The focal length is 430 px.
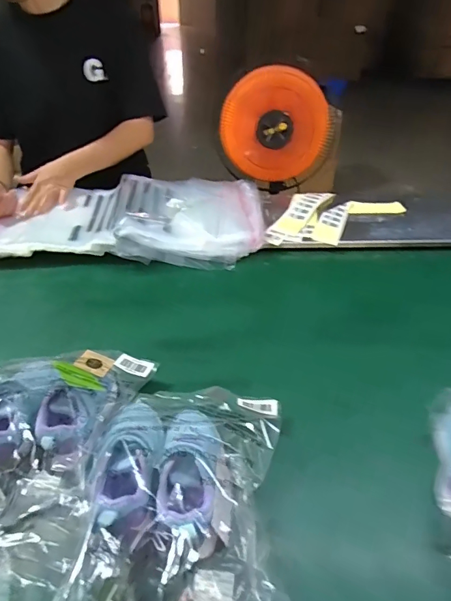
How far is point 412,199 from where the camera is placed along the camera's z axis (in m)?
1.078

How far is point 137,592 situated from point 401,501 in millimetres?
324

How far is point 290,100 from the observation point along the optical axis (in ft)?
3.477

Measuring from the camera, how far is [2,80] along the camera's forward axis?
1.034m

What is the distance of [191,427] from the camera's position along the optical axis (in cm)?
48.8

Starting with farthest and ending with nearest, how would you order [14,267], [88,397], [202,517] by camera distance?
[14,267] > [88,397] > [202,517]

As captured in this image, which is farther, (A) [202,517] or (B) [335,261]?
(B) [335,261]

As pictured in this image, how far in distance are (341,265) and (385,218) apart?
0.190 meters

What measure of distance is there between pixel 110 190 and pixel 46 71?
13.80 inches

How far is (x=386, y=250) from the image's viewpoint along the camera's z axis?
885mm

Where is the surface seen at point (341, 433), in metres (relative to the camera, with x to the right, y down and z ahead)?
(0.151, 0.173, 0.559)

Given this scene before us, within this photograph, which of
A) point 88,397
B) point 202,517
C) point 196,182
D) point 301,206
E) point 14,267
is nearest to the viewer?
point 202,517

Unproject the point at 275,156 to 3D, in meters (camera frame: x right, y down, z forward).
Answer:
(0.131, -0.381, 1.131)

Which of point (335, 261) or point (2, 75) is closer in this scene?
point (335, 261)

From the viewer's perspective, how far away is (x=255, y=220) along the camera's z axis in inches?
35.95

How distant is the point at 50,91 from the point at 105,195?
0.354 meters

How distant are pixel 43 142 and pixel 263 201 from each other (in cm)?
66.0

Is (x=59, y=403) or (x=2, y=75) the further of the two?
(x=2, y=75)

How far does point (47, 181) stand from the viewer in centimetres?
99.8

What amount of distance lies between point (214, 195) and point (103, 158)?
0.291 meters

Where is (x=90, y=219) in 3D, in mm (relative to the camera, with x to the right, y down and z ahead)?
(-297, -177, 944)

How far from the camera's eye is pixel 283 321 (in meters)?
0.813

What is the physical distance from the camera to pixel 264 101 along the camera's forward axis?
1062 millimetres
